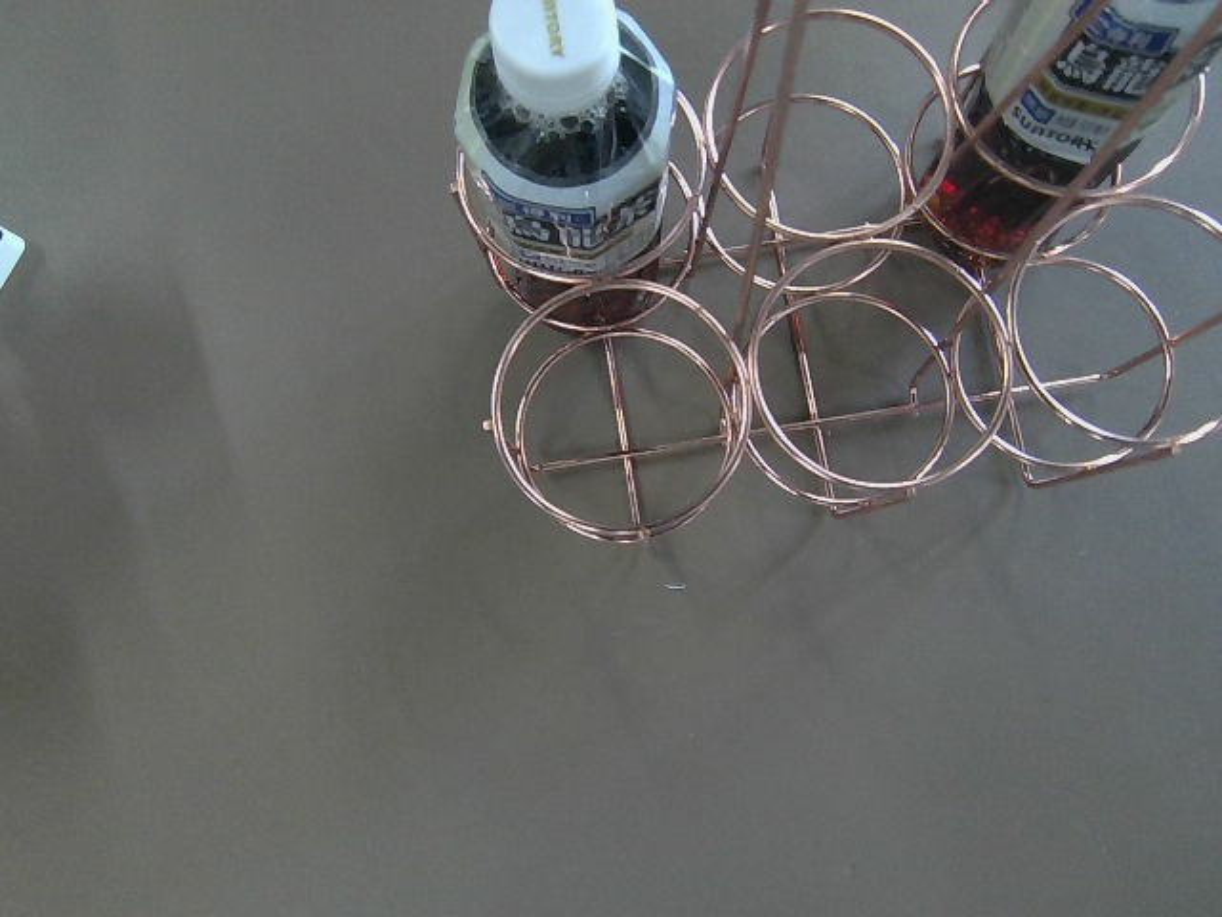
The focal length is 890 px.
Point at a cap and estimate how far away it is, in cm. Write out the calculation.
Pixel: (554, 46)
Edges: (493, 57), (617, 57)
Size in pixels = 617 - 493 = 124 px
Actual size ~ 2.9 cm
Depth = focal length * actual size / size in pixels = 890 * 2.9 / 124 = 20.8 cm
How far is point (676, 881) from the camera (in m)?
0.380
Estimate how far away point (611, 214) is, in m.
0.256
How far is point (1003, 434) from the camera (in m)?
0.402
